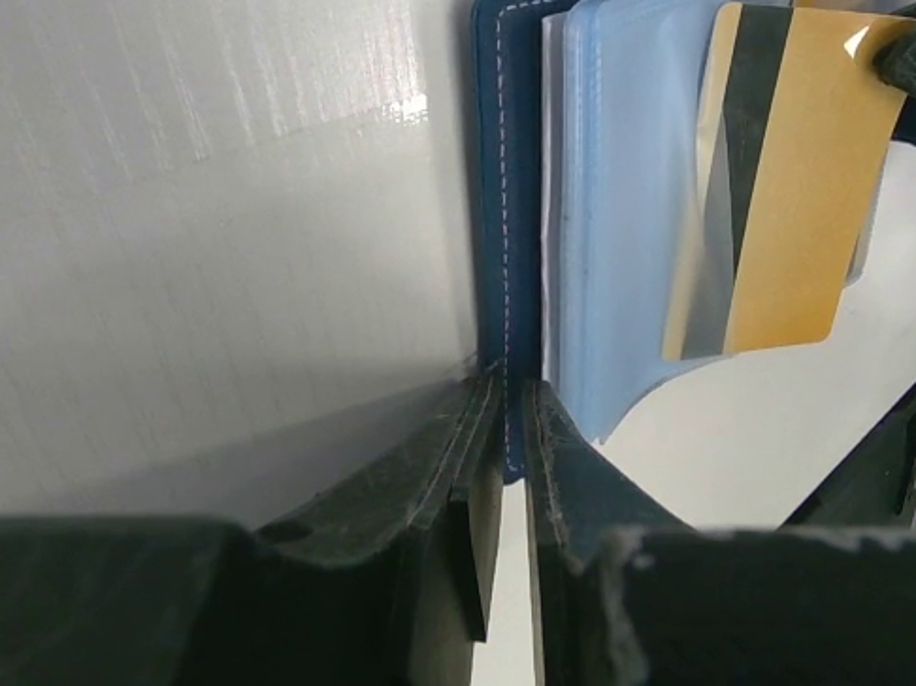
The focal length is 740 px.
[request] After a quarter turn counterclockwise, is the pale blue sleeves near (626, 187) below or above the gold card near (790, 178)?
(A) above (B) below
[reply] B
[request] If the centre marker had to be moved to sit on the pale blue sleeves near (626, 187), should the marker go right or left?
(A) right (B) left
[reply] A
[request] To tow the gold card near (790, 178) closer to the centre of the photo, which side of it should the rope be tied to, left or right?
(A) right (B) left
[reply] B
